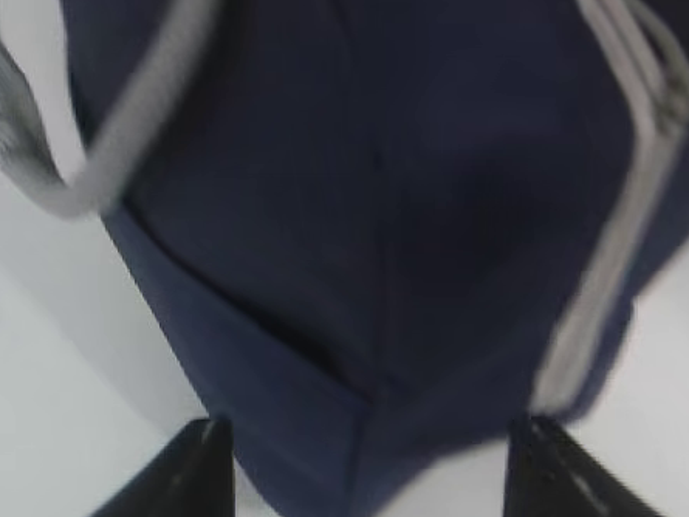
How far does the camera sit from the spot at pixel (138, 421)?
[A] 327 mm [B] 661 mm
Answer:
A
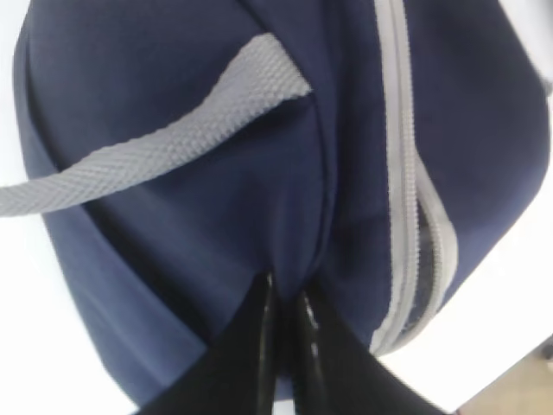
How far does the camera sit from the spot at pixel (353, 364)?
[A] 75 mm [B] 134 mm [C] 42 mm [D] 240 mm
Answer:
A
